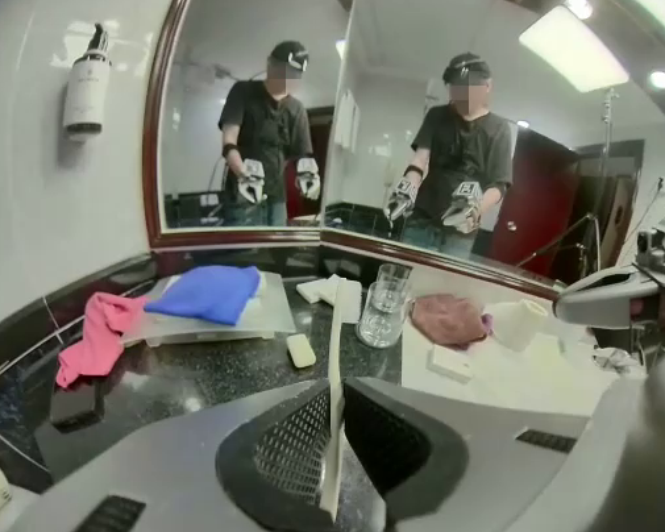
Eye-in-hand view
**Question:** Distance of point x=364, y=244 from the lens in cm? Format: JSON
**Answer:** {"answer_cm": 46.5}

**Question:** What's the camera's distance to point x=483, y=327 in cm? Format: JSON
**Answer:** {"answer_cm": 31.3}

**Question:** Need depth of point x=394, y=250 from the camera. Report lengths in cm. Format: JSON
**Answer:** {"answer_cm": 44.9}

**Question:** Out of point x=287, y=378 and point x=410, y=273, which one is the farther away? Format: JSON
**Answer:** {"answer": "point x=410, y=273"}

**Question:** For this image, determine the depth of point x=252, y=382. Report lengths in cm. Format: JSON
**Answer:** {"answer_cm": 22.9}

